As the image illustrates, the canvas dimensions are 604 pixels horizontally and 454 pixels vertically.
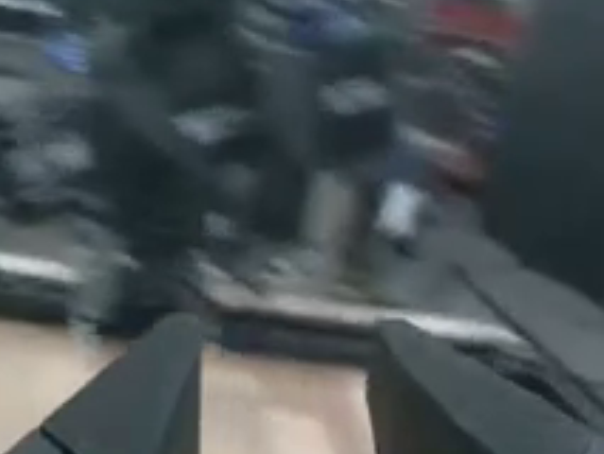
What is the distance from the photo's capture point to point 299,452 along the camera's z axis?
2.156 ft

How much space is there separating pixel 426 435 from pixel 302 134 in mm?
292

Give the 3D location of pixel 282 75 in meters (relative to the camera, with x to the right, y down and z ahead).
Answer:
(-0.009, -0.064, 0.392)

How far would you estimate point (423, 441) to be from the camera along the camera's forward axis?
0.088 meters

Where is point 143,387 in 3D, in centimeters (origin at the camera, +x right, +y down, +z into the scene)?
(-1.5, 1.5, 8.4)

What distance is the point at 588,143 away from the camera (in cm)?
407.7

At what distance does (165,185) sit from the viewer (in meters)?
0.378

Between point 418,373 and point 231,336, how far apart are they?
0.727 meters

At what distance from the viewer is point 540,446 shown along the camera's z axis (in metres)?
0.075

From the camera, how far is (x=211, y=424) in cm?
66.9

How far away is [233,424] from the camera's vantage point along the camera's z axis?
67.7 centimetres

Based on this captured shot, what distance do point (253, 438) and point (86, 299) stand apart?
212 mm

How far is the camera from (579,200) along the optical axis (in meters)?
4.113

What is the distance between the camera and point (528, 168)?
13.918 ft

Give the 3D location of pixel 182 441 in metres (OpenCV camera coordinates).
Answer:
(-0.011, 0.019, 0.083)
